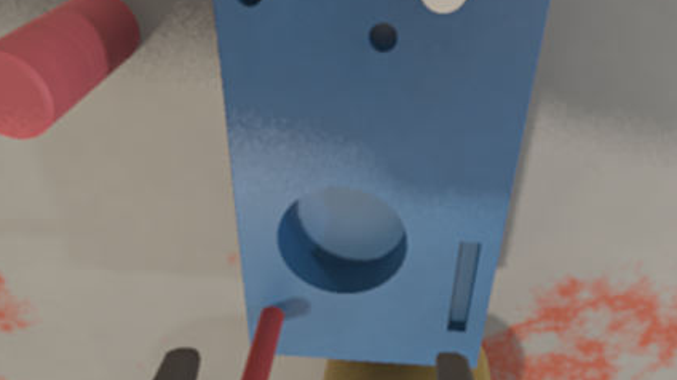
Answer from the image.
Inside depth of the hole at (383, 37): 7 millimetres
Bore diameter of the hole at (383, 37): 8 millimetres
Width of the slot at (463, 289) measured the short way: 7 millimetres
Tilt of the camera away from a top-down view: 31°
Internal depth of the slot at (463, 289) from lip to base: 5 millimetres
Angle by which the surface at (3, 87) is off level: 0°
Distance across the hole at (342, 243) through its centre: 43 millimetres
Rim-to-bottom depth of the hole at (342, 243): 17 millimetres
